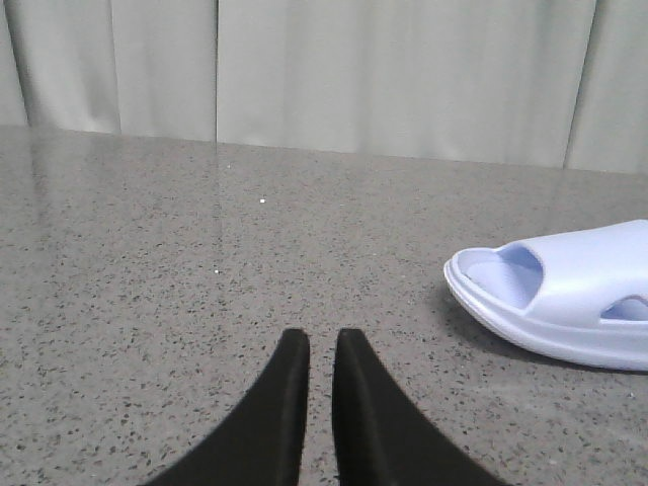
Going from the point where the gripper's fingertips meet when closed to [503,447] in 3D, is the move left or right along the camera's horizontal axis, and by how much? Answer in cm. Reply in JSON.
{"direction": "right", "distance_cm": 7.6}

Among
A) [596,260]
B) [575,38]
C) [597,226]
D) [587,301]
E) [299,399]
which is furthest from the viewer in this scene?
[575,38]

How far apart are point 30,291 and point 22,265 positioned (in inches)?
1.43

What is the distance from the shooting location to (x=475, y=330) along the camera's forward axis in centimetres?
29.2

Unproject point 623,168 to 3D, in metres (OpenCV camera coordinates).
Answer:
(0.377, -0.069, 0.637)

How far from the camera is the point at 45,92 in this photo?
647 mm

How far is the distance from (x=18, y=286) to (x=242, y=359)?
0.153 m

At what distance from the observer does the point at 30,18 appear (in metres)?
0.616

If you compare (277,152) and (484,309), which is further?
(277,152)

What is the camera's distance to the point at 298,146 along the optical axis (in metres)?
0.638

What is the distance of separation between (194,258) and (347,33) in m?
0.363

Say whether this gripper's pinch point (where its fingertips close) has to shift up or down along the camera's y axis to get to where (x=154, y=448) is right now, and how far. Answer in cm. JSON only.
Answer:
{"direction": "down", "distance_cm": 5.6}

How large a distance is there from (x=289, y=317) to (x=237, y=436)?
0.723 ft

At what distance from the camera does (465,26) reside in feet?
1.901

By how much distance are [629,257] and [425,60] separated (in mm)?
385

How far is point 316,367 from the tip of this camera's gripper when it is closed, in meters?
0.141

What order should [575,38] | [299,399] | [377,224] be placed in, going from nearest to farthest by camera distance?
[299,399]
[377,224]
[575,38]

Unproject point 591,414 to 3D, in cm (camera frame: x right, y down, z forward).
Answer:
(12.5, 8.9, 23.5)

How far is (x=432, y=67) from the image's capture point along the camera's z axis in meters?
0.601

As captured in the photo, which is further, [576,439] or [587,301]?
[587,301]

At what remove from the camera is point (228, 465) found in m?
0.064

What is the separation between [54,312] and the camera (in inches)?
10.98

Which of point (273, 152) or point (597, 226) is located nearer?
point (597, 226)

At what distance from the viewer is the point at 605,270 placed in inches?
10.84

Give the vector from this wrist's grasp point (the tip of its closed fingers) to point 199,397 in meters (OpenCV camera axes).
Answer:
(-0.056, 0.046, 0.110)

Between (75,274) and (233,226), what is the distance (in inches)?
4.90

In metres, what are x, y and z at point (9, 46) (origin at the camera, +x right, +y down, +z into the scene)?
(-0.391, -0.220, 0.625)
